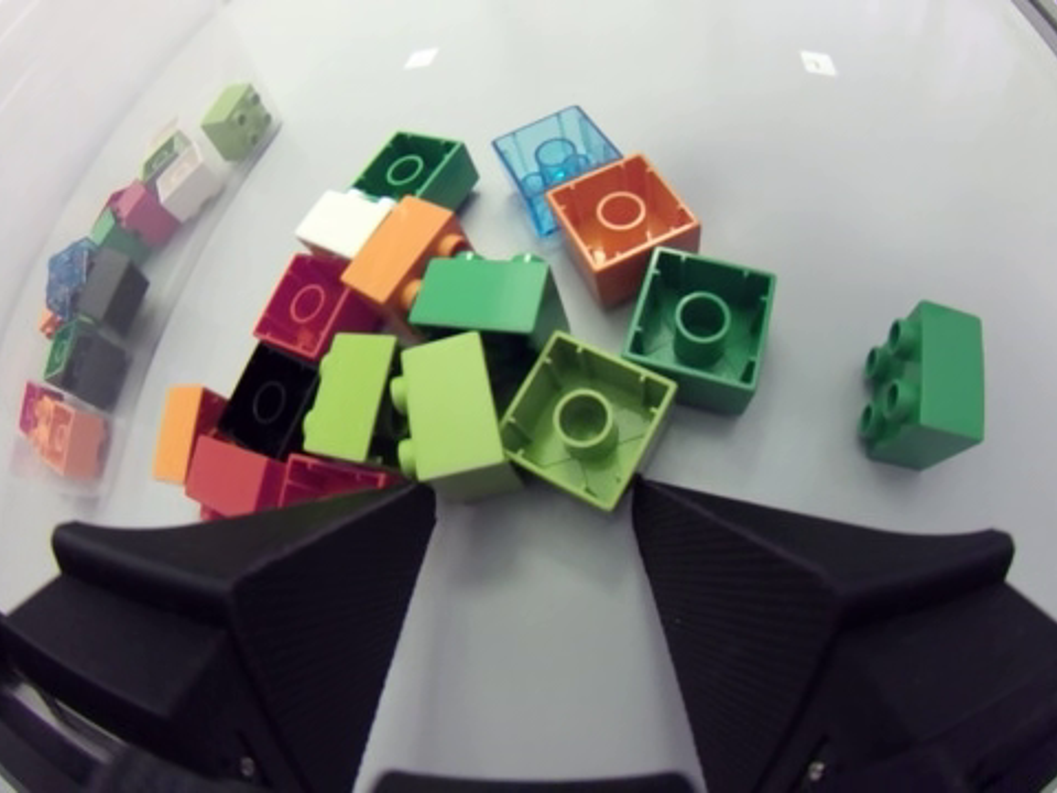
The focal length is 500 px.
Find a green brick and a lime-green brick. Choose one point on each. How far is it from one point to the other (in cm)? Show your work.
Green brick: pixel (584, 419), depth ≈ 11.5 cm
Lime-green brick: pixel (355, 366), depth ≈ 11.7 cm
Difference across the image ≈ 5.7 cm
Depth difference = 11.7 − 11.5 = 0.2 cm
Total distance = √(difference across the image² + depth difference²) = √(5.7² + 0.2²) = 5.7 cm
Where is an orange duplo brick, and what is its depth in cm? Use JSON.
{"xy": [624, 216], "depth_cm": 13.4}
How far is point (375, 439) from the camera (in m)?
0.11
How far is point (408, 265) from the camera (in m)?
0.12
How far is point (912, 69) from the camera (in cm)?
15.5
